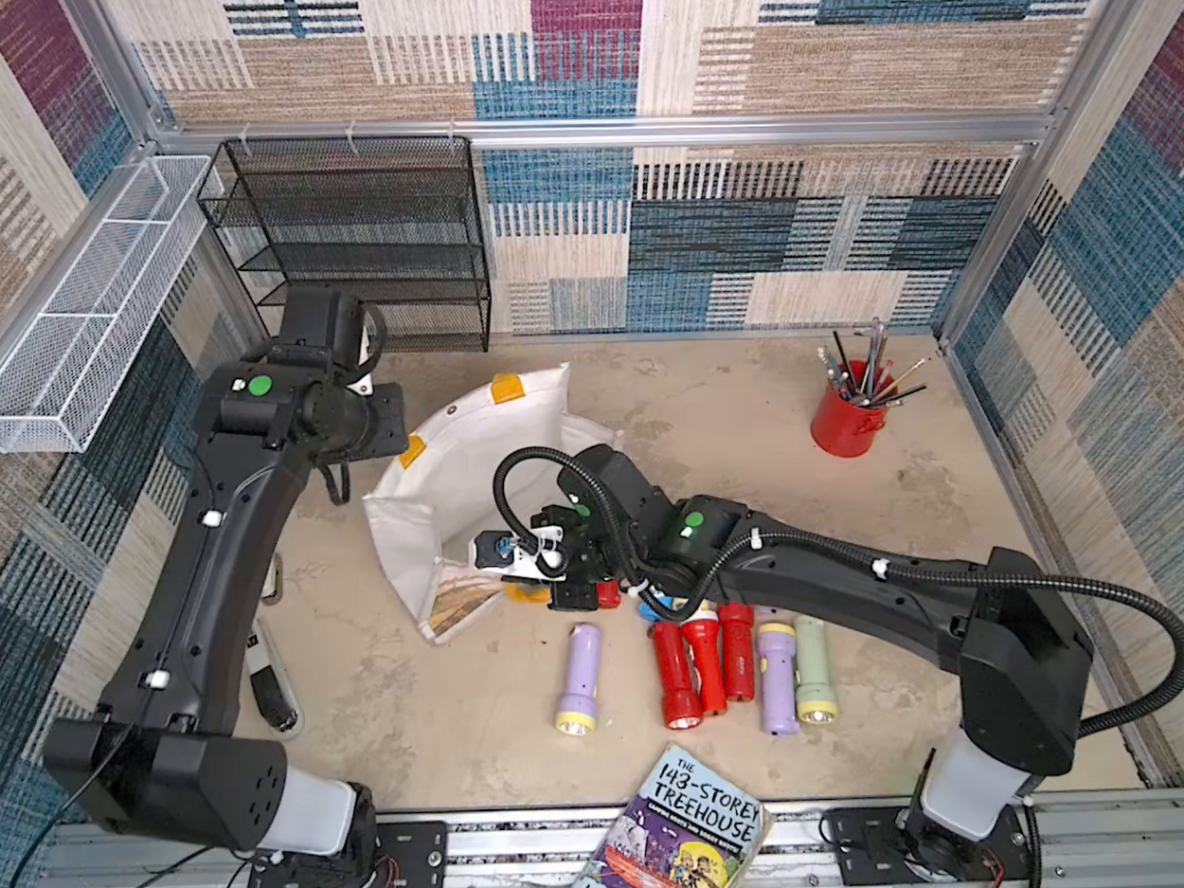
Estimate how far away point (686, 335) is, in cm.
127.3
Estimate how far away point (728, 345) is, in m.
1.244
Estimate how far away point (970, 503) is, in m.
1.028
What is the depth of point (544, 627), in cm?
91.3
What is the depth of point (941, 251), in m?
1.154
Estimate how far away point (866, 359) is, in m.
1.035
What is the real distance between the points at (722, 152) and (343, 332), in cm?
66.0
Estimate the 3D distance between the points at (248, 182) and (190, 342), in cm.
25.7
